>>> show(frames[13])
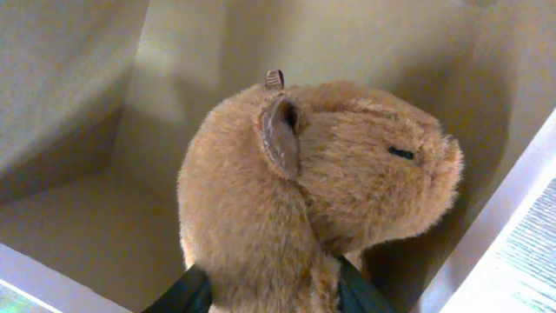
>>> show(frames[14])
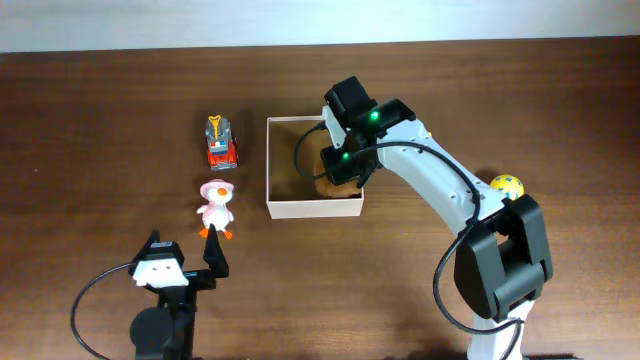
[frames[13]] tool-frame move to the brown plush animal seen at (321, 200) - right: 1 cm, up: 3 cm, back: 1 cm
